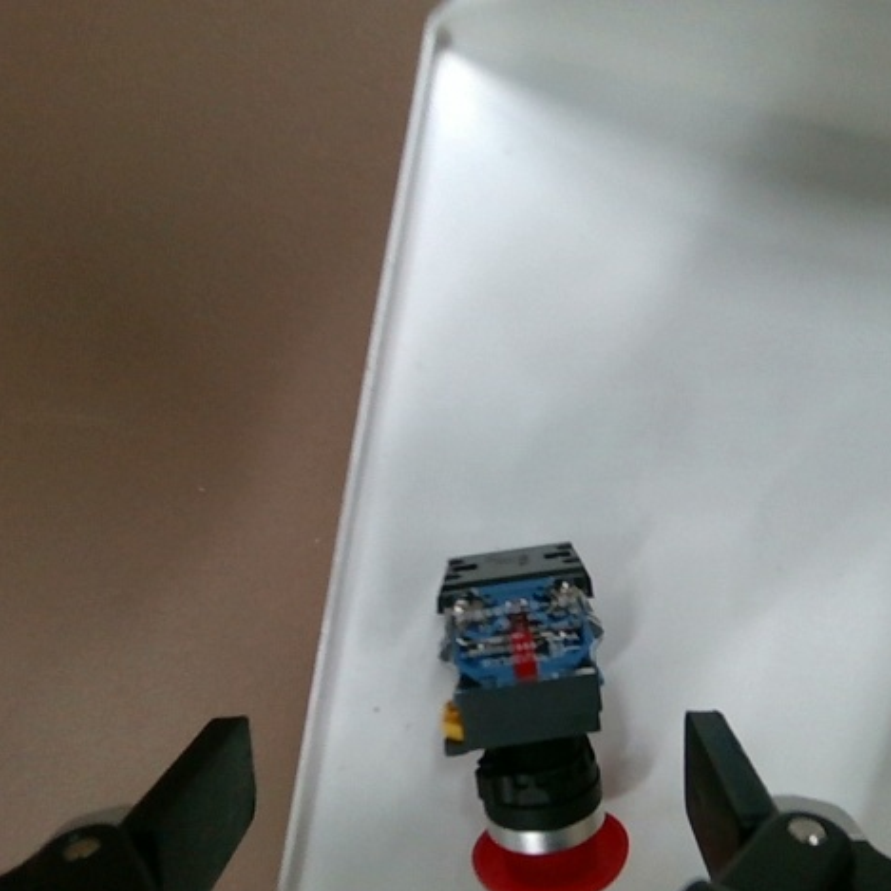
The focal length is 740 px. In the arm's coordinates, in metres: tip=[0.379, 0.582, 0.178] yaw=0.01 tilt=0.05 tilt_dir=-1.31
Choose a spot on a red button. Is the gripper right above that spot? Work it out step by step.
Red button: pixel (523, 694)
Going straight down, the gripper lands at: (471, 695)
Gap right in the picture ≈ 0.013 m
Gap up in the picture ≈ 0.000 m
Picture right, in the arm's axes = (cos(yaw), sin(yaw)) = (cos(0.01), sin(0.01)) = (1.000, 0.010)
Picture up, in the arm's axes = (-sin(yaw), cos(yaw)) = (-0.010, 1.000)
Move = gap right × picture right + gap up × picture up = 0.013 × (1.000, 0.010) + 0.000 × (-0.010, 1.000) = (0.013, 0.000) m
Target = tip + move = (0.379, 0.582) + (0.013, 0.000) = (0.392, 0.582) m
Distance to move = √(0.013² + 0.000²) = 0.013 m
Lined up (within 0.02 m)? 0.013 < 0.02, so yes
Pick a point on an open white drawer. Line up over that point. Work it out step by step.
Open white drawer: pixel (722, 380)
Going straight down, the gripper lands at: (471, 695)
Gap right in the picture ≈ 0.076 m
Gap up in the picture ≈ 0.072 m
Picture right, in the arm's axes = (cos(yaw), sin(yaw)) = (cos(0.01), sin(0.01)) = (1.000, 0.010)
Picture up, in the arm's axes = (-sin(yaw), cos(yaw)) = (-0.010, 1.000)
Move = gap right × picture right + gap up × picture up = 0.076 × (1.000, 0.010) + 0.072 × (-0.010, 1.000) = (0.075, 0.073) m
Target = tip + move = (0.379, 0.582) + (0.075, 0.073) = (0.454, 0.655) m
Distance to move = √(0.075² + 0.073²) = 0.105 m
Already lined up (within 0.02 m)? 0.105 ≥ 0.02, so no
